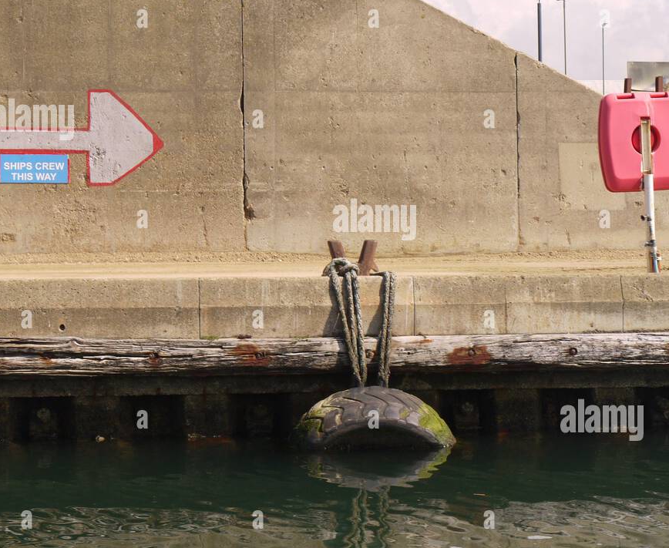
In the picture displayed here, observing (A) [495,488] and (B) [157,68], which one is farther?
(B) [157,68]

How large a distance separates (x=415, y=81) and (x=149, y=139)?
3.80 m

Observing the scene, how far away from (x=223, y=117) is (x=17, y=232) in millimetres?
3250

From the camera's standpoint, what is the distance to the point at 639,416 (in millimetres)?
11722

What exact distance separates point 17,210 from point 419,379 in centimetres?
704

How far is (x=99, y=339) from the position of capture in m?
10.8

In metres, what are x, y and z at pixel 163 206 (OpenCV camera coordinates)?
(-2.38, -0.93, 15.65)

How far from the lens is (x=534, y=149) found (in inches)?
614

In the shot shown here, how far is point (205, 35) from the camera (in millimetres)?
15594

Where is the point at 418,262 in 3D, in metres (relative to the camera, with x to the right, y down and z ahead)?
(1.14, -0.16, 15.06)

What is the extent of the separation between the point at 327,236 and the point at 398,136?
1.72 m

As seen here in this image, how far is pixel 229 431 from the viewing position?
11.6 meters

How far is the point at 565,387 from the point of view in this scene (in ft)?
37.6

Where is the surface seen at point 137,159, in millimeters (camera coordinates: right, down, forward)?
(-2729, -1594, 15600)

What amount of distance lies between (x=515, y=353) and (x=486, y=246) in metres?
4.95

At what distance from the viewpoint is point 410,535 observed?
8.67 meters

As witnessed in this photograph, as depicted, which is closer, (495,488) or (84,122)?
(495,488)

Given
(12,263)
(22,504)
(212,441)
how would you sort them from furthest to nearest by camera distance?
(12,263), (212,441), (22,504)

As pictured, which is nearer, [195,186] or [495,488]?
[495,488]

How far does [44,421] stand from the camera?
37.7 feet

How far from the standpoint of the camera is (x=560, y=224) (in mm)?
15722

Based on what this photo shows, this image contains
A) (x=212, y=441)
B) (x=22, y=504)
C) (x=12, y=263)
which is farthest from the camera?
(x=12, y=263)

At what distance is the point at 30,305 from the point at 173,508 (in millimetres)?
2660
